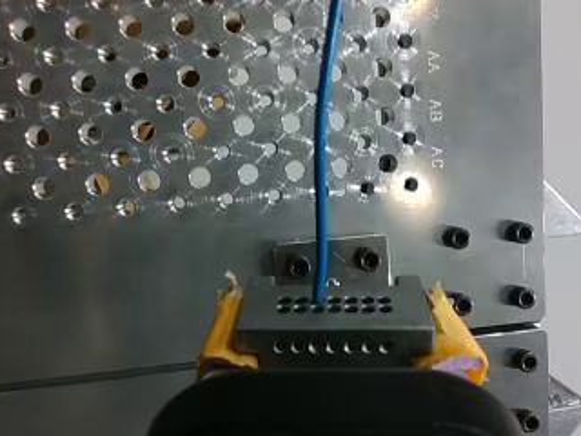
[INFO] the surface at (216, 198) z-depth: 23.0 cm
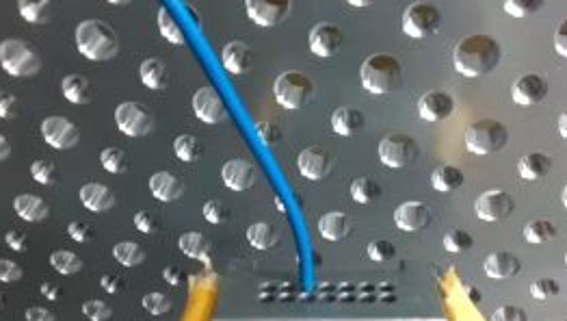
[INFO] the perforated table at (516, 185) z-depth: 15.4 cm
